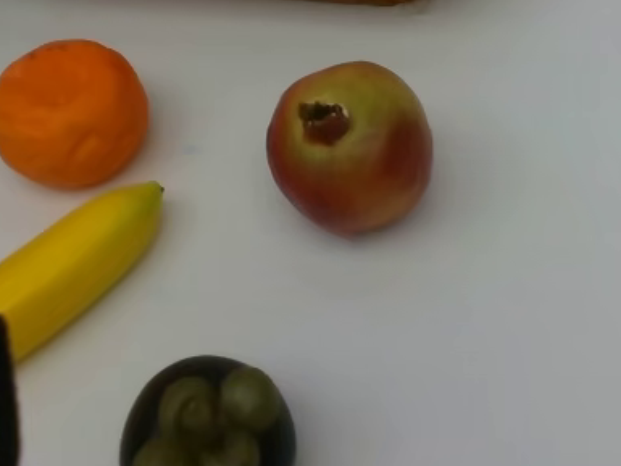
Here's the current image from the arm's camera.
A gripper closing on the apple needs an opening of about 70 millimeters.
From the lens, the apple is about 397 millimeters away.
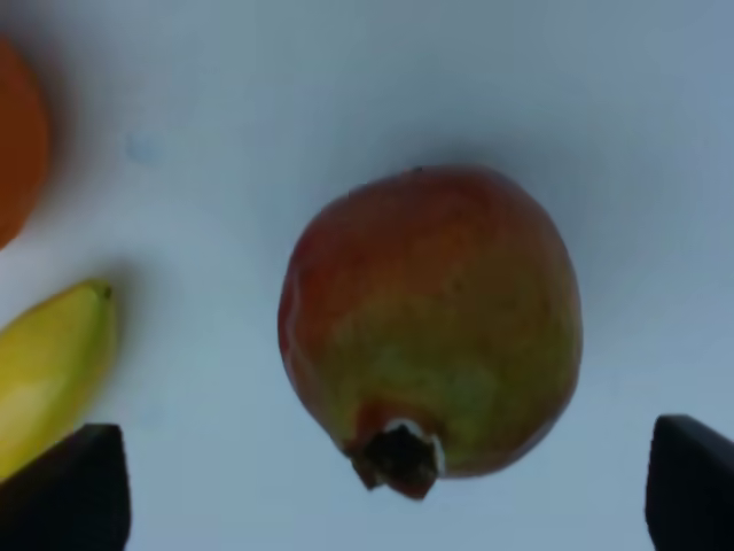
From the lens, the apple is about 152 millimeters away.
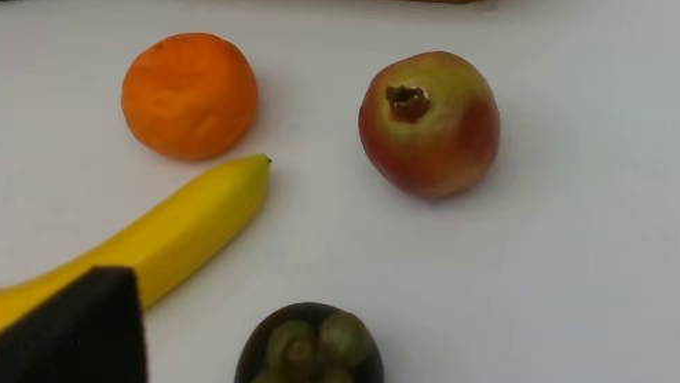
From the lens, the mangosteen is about 336 millimeters away.
